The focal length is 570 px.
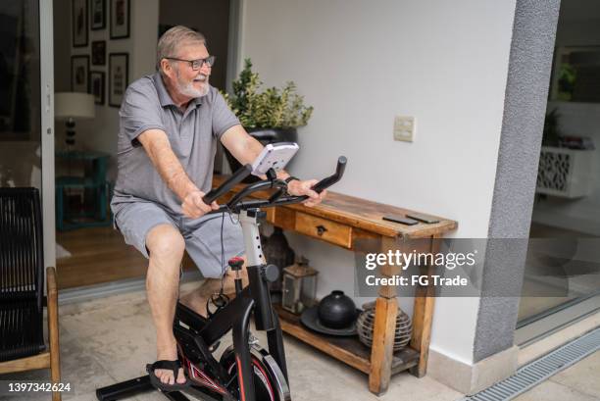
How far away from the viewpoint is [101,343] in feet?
9.50

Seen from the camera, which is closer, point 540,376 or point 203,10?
point 540,376

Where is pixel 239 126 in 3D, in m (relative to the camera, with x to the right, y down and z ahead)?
(-0.25, -0.31, 2.39)

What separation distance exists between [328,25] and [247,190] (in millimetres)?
1808

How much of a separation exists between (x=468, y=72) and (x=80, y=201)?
430 cm

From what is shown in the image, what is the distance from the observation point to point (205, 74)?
84.4 inches

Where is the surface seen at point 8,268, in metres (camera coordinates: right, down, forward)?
(-1.26, 0.29, 2.47)

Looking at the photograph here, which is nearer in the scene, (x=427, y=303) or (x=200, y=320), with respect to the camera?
(x=200, y=320)

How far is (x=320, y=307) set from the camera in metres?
2.94

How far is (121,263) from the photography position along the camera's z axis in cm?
409

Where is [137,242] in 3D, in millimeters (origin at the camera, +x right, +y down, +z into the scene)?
(-594, 154, 2088)

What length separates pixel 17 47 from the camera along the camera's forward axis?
9.95ft

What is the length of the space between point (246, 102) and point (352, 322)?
1347 mm

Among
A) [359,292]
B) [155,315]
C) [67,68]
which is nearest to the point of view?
[155,315]

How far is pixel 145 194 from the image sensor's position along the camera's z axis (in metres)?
2.25

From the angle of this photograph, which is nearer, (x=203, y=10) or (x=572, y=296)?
(x=572, y=296)

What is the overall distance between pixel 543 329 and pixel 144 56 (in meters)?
4.31

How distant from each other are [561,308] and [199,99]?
262 cm

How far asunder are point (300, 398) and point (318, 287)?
976 mm

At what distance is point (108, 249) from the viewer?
14.6 ft

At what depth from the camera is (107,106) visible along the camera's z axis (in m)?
6.04

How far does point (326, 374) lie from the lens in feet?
9.06

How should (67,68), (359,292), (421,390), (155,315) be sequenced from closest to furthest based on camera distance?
(155,315), (421,390), (359,292), (67,68)
